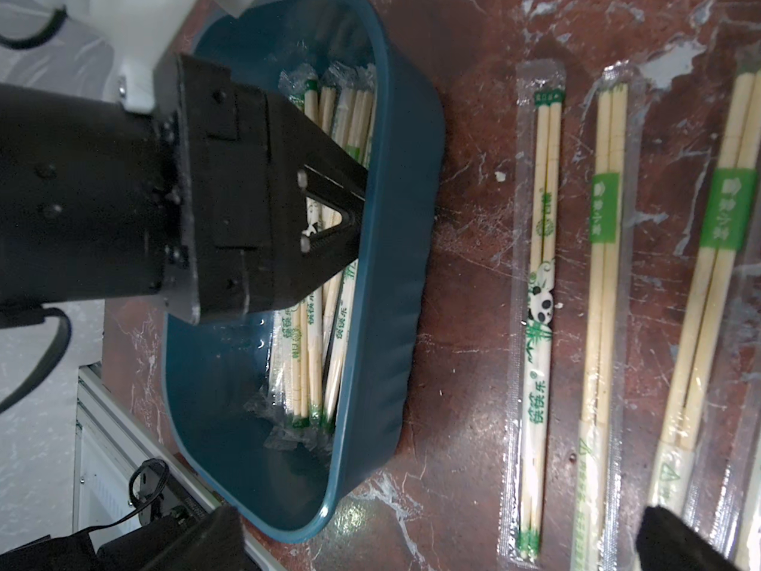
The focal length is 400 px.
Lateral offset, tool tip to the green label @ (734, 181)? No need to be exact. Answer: 0.10m to the right
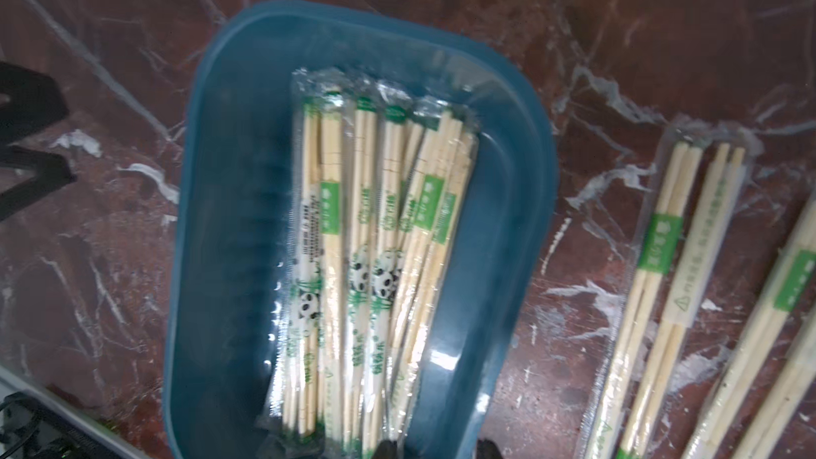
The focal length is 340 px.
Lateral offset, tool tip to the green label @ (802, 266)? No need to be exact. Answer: 0.16m to the right
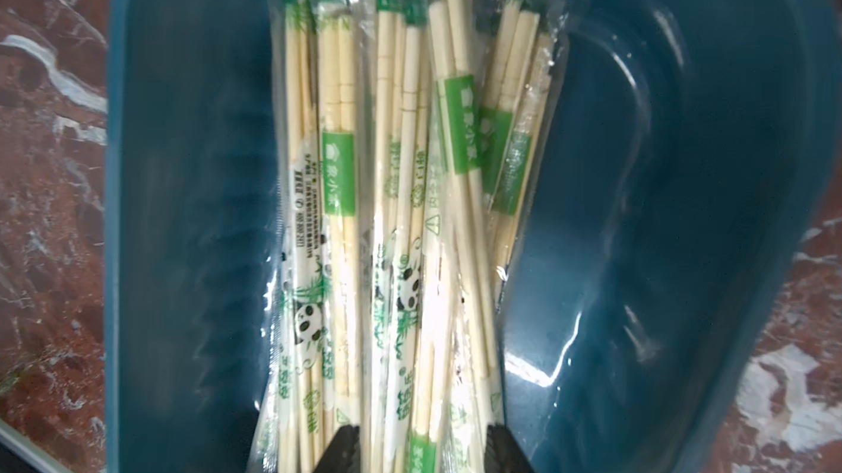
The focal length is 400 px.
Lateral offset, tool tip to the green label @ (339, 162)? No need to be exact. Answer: 0.03m to the left
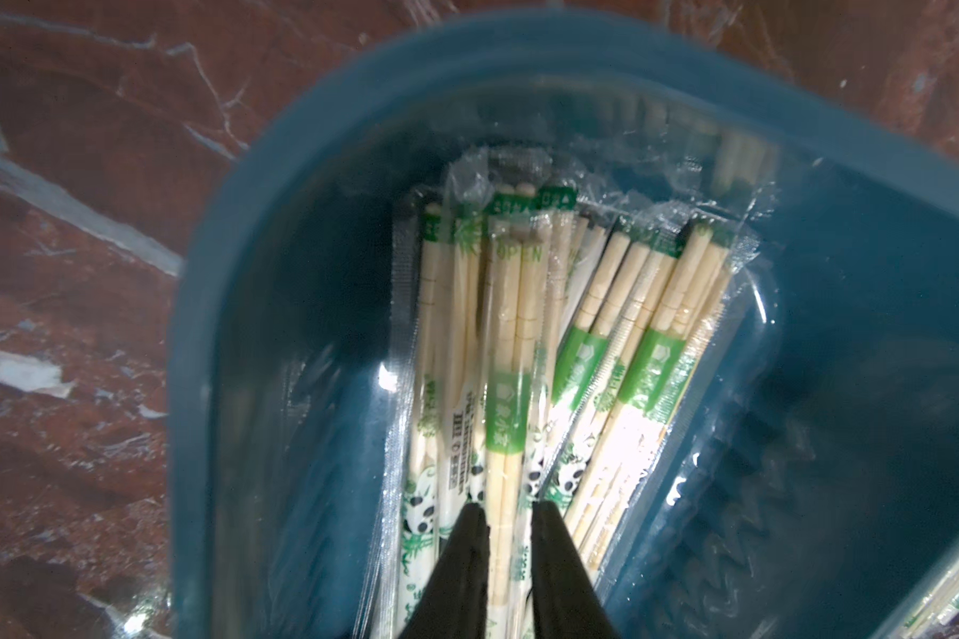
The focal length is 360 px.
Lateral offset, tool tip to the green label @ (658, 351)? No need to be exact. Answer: 0.05m to the right
